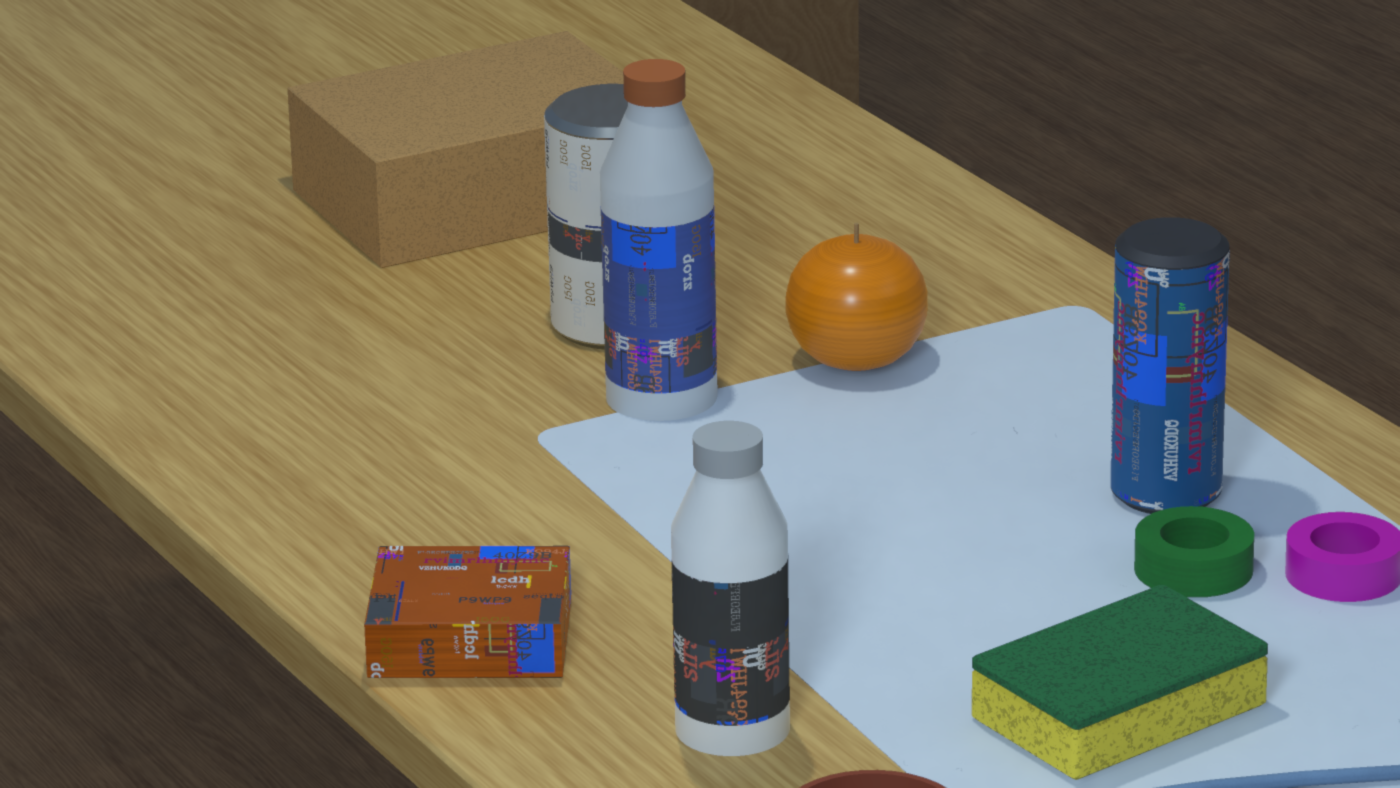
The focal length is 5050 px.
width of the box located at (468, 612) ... 0.09m
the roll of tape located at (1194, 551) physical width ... 0.05m
